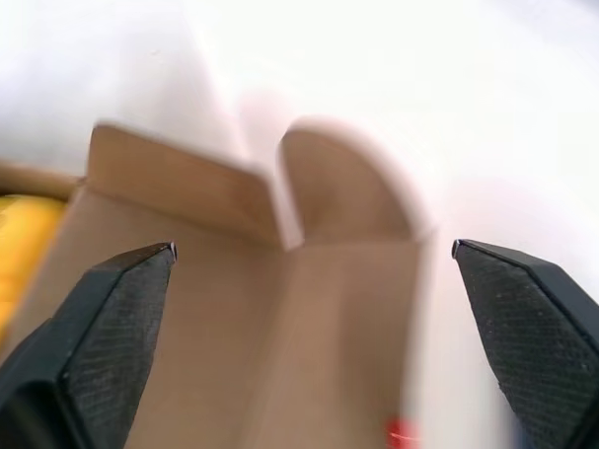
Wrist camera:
In camera coordinates, pixel [34, 338] has a depth of 2.3 inches.
As far as I can tell, pixel [14, 199] is 6.2 inches from the camera.
The vector from pixel [74, 350] to pixel [85, 289] has a length of 0.6 inches.
The camera sees pixel [514, 394] at a depth of 2.9 inches.
distance from pixel [14, 199] to pixel [560, 441] is roughly 7.5 inches
Pixel [560, 441] appears at a camera distance of 2.5 inches.
Pixel [74, 350] appears at a camera distance of 2.2 inches.
